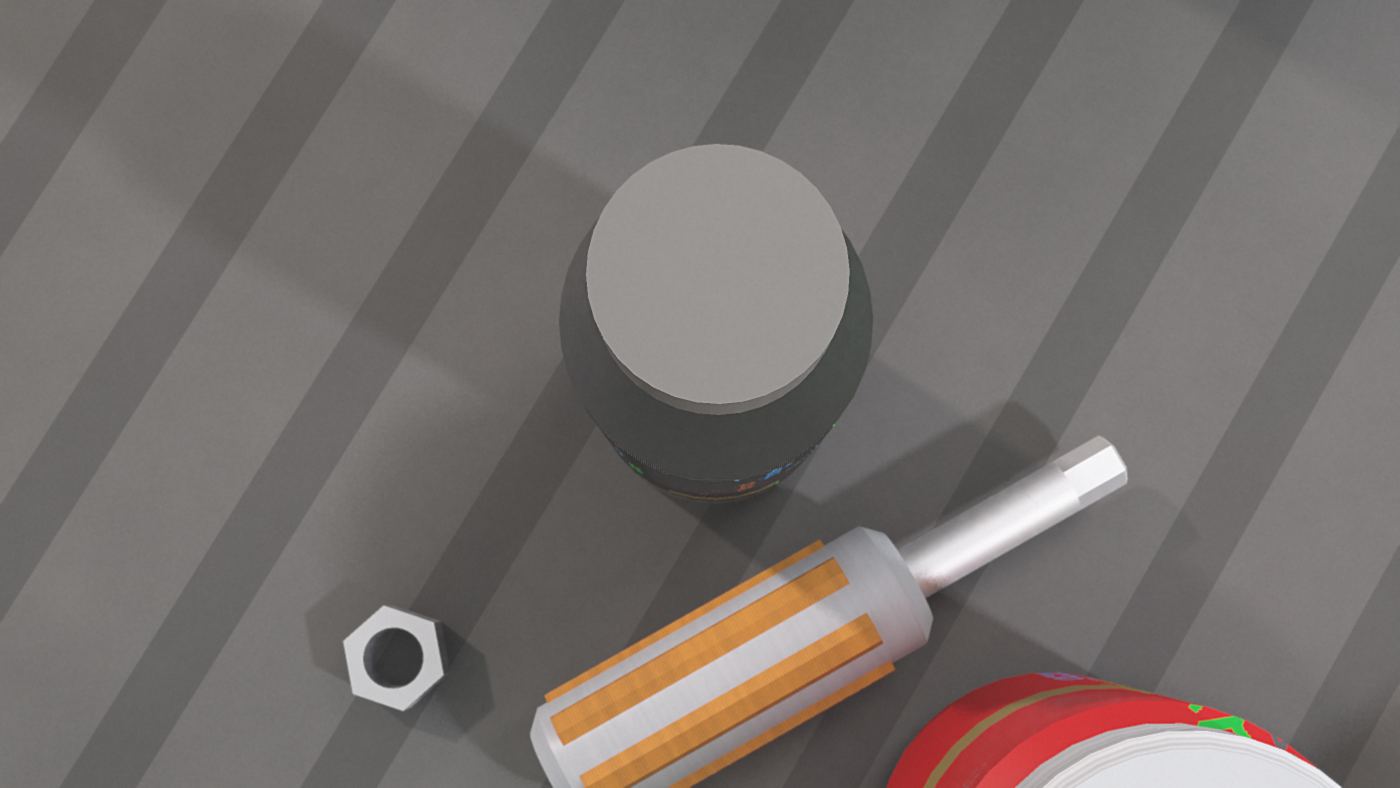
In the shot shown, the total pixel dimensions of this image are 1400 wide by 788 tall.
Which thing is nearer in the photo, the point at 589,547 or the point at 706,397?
the point at 706,397

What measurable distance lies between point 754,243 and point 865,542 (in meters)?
0.105

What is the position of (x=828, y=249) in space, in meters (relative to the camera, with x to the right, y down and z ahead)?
(0.015, -0.016, 0.196)

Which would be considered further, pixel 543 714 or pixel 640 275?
pixel 543 714

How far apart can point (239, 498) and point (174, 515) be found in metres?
0.012

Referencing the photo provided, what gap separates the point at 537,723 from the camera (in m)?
0.288

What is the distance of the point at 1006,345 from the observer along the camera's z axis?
313mm

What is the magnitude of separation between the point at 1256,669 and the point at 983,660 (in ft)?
0.160

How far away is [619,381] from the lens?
215 mm

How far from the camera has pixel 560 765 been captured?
0.282 m

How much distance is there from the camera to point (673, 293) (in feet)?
0.641

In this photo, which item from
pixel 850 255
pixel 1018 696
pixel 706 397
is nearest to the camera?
pixel 706 397

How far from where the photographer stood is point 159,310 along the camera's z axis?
31.4cm

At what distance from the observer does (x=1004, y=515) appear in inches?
11.52

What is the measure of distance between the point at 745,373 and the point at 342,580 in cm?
13.9

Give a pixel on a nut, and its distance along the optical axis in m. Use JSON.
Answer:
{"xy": [366, 669], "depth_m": 0.300}

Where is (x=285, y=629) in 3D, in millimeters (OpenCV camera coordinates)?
(-74, 42, 308)

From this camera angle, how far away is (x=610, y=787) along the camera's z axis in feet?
0.923
